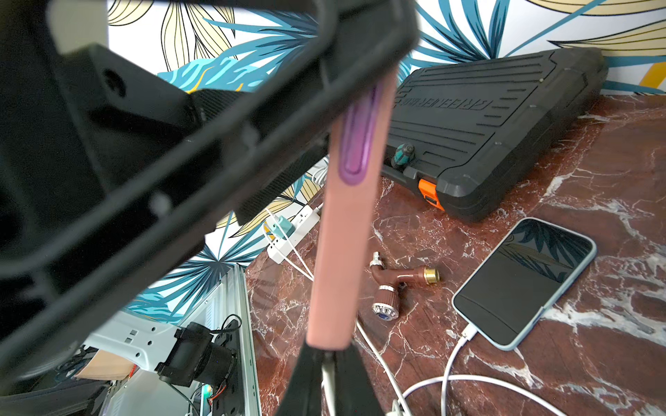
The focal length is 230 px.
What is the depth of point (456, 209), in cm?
33.4
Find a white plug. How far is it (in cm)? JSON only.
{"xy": [306, 218], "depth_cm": 60.5}
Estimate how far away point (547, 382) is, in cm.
22.2
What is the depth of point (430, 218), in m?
0.41
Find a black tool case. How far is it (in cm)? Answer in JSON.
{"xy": [479, 114], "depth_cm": 37.0}
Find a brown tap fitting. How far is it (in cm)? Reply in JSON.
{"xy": [389, 278], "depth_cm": 36.3}
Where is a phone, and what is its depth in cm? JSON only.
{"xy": [521, 279], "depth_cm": 27.4}
